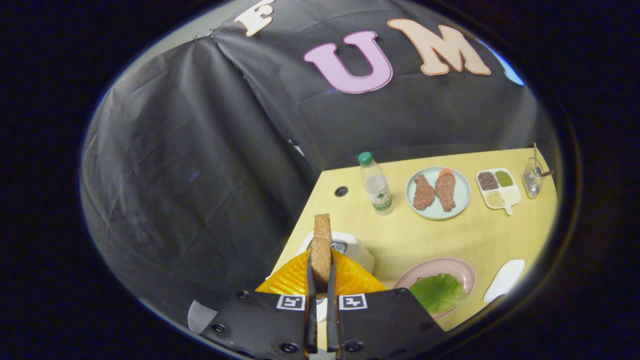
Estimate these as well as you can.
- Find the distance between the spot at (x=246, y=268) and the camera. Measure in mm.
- I'd estimate 678 millimeters.
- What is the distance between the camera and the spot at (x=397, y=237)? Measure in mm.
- 407 millimeters from the camera.
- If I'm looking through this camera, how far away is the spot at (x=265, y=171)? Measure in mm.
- Approximately 772 millimeters.
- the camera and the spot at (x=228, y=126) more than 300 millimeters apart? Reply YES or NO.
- YES
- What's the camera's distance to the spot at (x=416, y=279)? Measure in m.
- Close to 0.275 meters.
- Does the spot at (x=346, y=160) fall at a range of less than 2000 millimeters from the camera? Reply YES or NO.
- YES
